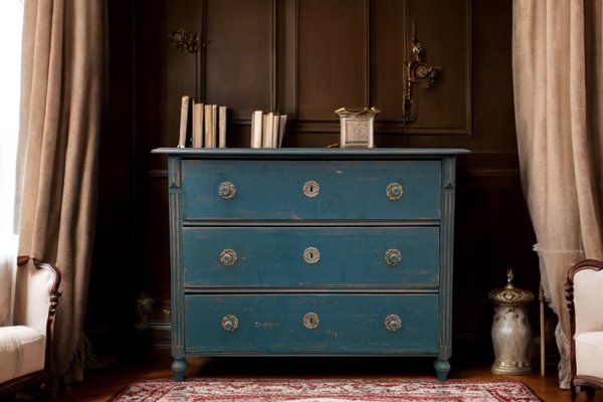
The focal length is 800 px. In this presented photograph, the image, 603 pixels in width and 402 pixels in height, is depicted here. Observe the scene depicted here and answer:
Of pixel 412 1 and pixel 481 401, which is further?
pixel 412 1

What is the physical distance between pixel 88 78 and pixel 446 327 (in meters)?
2.12

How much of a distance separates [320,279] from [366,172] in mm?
569

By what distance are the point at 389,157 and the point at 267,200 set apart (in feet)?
2.05

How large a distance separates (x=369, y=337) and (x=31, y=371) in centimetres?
156

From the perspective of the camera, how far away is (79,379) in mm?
3945

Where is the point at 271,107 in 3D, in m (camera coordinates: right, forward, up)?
(-0.17, 4.55, 0.53)

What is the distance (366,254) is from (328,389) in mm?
668

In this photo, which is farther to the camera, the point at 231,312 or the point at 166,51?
the point at 166,51

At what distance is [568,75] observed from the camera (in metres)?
3.83

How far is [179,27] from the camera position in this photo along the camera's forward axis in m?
4.57

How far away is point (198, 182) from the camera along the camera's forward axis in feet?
12.7

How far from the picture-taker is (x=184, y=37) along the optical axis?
4.55 meters

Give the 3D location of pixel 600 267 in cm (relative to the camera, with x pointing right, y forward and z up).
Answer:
(131, 351, -29)

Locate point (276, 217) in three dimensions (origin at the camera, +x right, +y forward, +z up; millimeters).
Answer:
(-119, 3875, -80)

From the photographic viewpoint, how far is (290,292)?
12.8ft

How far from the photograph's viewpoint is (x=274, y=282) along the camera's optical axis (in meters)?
3.89

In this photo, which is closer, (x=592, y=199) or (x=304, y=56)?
(x=592, y=199)

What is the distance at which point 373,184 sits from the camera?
3.88 metres

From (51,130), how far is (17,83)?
25cm

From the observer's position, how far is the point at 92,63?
12.8 feet
